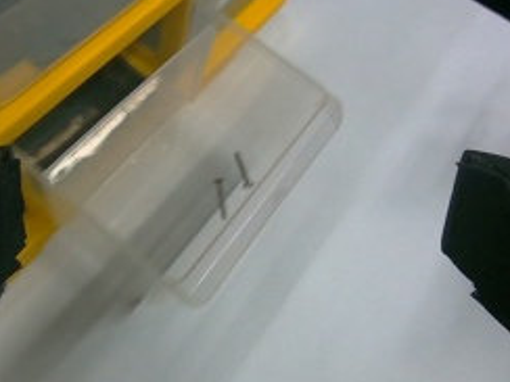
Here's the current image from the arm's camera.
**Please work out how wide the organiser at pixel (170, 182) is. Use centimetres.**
8.0 cm wide.

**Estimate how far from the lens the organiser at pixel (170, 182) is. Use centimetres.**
The depth is 29.4 cm.

